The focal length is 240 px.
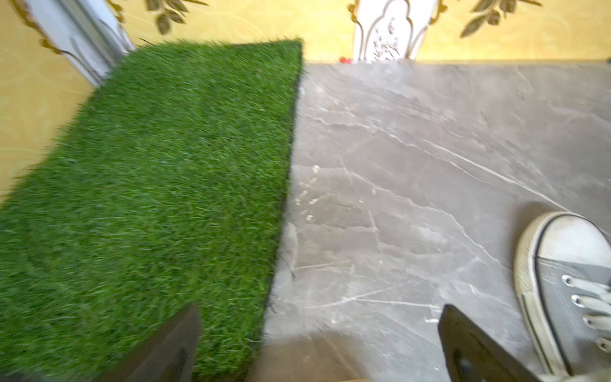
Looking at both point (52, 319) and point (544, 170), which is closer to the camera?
point (52, 319)

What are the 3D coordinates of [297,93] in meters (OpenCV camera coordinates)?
(-0.012, -0.155, 0.407)

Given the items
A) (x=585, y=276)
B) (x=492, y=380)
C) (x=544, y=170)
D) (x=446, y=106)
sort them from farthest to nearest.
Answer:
1. (x=446, y=106)
2. (x=544, y=170)
3. (x=585, y=276)
4. (x=492, y=380)

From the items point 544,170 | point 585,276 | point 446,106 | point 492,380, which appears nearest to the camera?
point 492,380

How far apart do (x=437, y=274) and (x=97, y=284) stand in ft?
1.18

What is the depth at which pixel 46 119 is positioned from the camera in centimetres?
39.4

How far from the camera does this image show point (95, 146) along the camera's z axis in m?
0.35

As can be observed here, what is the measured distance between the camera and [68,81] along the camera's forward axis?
1.401 ft

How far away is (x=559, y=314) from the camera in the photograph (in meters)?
0.24

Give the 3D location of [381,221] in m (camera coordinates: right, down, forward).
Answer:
(0.093, 0.034, 0.294)

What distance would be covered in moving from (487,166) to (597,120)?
0.21 metres

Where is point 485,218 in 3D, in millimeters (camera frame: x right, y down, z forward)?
(218, 31, 288)

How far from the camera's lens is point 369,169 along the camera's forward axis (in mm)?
328

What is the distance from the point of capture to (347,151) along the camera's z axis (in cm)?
34.5

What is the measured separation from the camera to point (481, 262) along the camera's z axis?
266mm

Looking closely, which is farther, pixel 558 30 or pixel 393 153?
pixel 558 30

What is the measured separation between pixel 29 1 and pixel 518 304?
2.416ft

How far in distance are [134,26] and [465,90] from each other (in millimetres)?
602

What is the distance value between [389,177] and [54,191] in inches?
16.90

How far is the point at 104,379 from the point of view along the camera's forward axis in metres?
0.07

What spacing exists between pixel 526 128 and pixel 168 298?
51.4cm

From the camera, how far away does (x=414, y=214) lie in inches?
11.64
